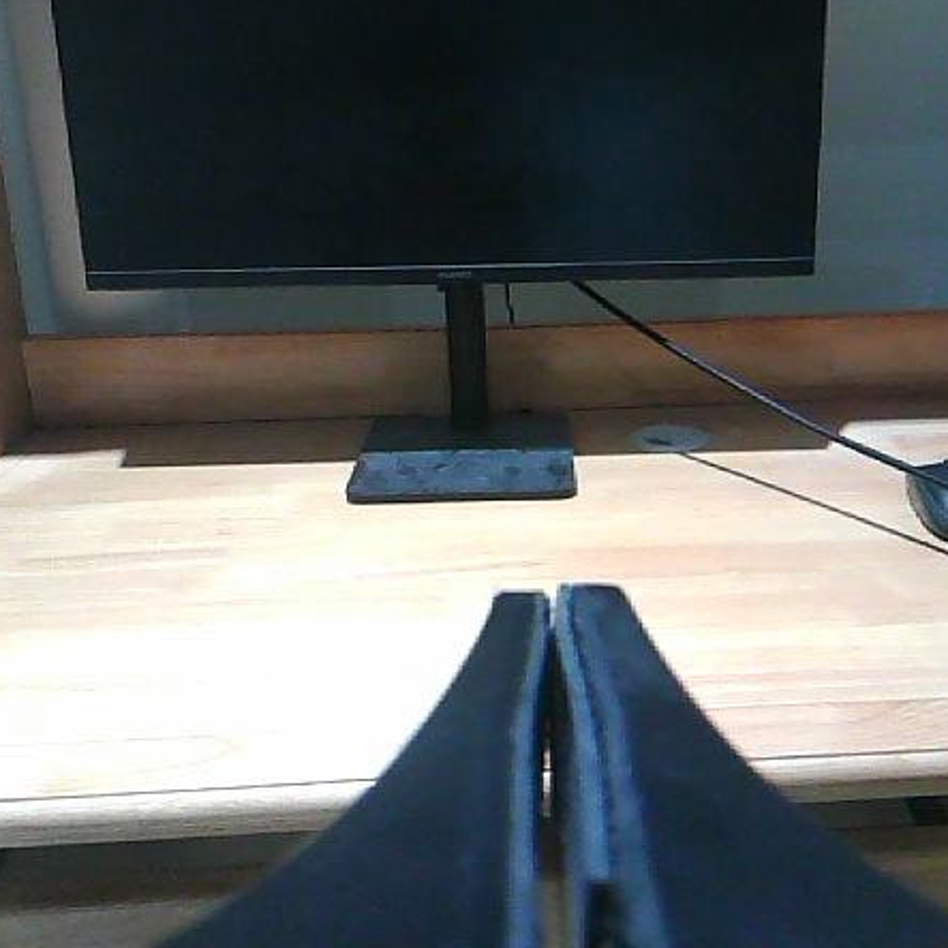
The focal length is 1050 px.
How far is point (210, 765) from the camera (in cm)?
49.4
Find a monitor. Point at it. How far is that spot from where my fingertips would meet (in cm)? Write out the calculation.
Where the fingertips would meet: pixel (560, 660), depth ≈ 12.0 cm
Monitor: pixel (439, 95), depth ≈ 78.3 cm
Ahead = object depth - fingertip depth = 78.3 - 12.0 = 66.3 cm
Right of the fingertips ≈ -8.9 cm
Down from the fingertips ≈ -25.5 cm
Total distance = √(ahead² + right² + down²) = √(66.3² + (-8.9)² + (-25.5)²) = 71.6 cm
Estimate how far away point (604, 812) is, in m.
0.074
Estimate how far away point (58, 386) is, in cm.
94.5
